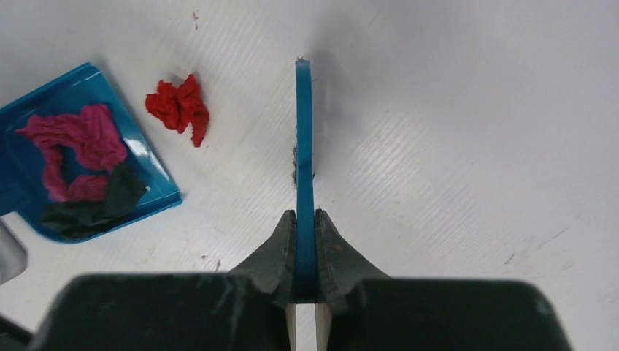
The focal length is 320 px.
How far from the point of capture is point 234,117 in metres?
0.251

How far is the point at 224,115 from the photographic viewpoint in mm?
252

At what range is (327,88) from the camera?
235 millimetres

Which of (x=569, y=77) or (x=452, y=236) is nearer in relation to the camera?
(x=569, y=77)

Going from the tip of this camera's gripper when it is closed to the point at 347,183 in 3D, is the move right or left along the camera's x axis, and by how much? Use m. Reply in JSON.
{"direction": "right", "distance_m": 0.032}

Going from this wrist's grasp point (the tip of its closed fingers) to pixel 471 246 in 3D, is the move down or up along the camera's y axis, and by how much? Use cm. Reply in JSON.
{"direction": "down", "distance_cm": 4.1}

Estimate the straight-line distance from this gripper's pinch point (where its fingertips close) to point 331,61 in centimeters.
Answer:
13.0

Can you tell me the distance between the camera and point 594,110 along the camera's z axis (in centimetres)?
22.0

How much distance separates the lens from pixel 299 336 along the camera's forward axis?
331 mm

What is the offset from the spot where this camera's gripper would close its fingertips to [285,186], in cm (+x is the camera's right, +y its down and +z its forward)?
(-2.0, -1.1, 11.9)

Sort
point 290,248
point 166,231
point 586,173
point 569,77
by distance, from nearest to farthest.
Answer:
point 290,248
point 569,77
point 586,173
point 166,231

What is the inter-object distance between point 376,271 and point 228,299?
56mm

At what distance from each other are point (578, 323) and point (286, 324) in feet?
1.176

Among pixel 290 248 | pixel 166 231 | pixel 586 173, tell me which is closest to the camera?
pixel 290 248

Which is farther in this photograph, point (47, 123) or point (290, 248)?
point (47, 123)

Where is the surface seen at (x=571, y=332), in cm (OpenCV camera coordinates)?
(24.3, 14.3, 29.0)

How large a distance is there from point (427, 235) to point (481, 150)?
8.3 cm

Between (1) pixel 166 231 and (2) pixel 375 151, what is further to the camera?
(1) pixel 166 231

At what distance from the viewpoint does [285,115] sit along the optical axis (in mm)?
246

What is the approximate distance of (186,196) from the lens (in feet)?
0.928

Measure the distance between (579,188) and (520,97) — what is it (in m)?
0.090

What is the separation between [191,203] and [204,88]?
0.343 ft

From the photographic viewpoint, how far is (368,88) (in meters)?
0.232

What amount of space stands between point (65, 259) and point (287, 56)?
0.313 metres

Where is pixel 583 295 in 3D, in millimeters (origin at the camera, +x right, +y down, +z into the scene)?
(240, 102, 274)

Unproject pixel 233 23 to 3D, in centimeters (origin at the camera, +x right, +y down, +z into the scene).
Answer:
(-5.5, -11.2, 22.6)

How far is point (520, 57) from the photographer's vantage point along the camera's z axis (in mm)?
213
